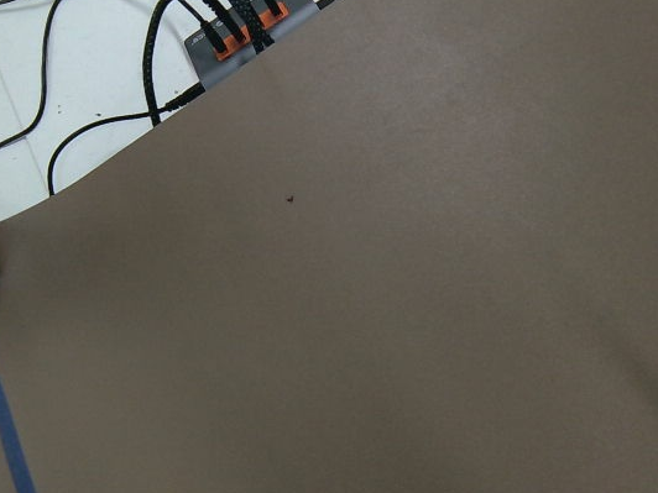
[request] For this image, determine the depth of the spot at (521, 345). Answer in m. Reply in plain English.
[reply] The spot at (521, 345) has a depth from the camera of 0.239 m.
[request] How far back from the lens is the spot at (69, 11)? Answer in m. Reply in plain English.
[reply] In camera coordinates, the spot at (69, 11) has a depth of 0.475 m.
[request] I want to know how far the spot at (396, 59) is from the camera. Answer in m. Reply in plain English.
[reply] The z-distance from the camera to the spot at (396, 59) is 0.281 m.
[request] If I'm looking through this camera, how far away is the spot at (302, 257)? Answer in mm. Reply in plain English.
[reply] The spot at (302, 257) has a depth from the camera of 270 mm.
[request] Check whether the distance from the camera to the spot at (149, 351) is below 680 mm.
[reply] Yes
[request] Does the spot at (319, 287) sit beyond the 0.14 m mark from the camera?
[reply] Yes
